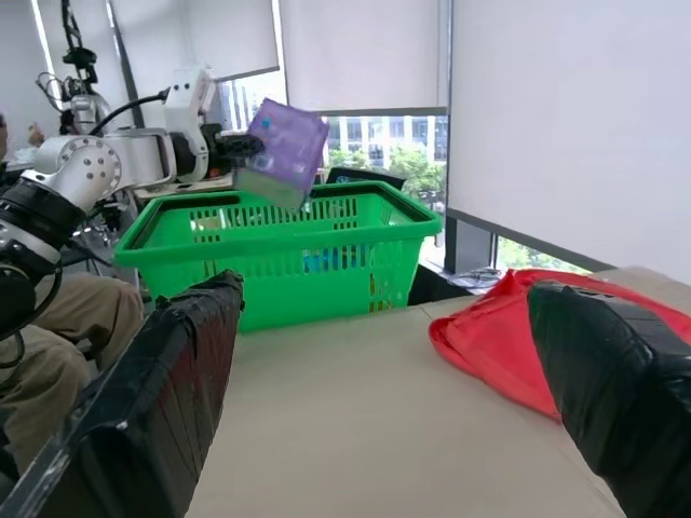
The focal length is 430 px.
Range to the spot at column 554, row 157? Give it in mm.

roughly 844 millimeters

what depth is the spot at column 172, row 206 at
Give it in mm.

roughly 685 millimeters

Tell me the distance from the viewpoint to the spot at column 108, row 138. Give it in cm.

roughly 36.2 centimeters

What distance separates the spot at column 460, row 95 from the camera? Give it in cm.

roughly 104.7 centimeters

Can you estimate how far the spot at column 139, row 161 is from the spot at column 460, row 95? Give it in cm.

roughly 88.1 centimeters

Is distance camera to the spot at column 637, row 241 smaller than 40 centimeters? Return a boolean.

false

